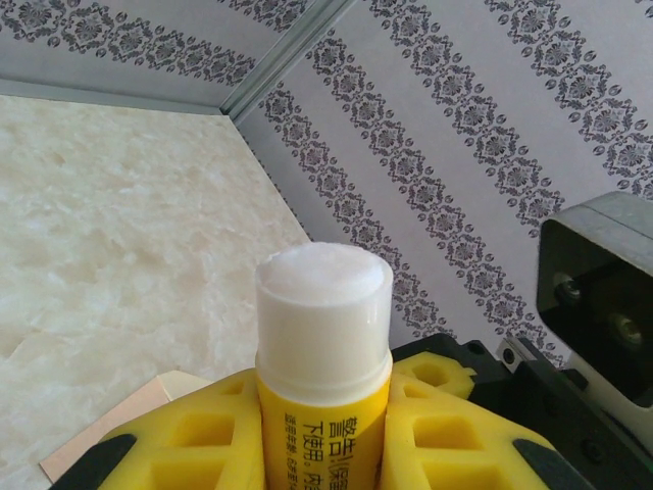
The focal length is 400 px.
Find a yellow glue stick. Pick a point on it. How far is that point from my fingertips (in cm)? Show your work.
Where the fingertips would meet: pixel (323, 394), depth ≈ 9.4 cm
Yellow glue stick: pixel (322, 293), depth ≈ 6.1 cm
Ahead = object depth - fingertip depth = 6.1 - 9.4 = -3.3 cm
Right of the fingertips ≈ 0.0 cm
Down from the fingertips ≈ -2.7 cm
Distance = √(ahead² + right² + down²) = √((-3.3)² + 0.0² + (-2.7)²) = 4.3 cm
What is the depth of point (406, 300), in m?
0.75
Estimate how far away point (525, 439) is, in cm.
6.2
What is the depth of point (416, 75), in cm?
66.1
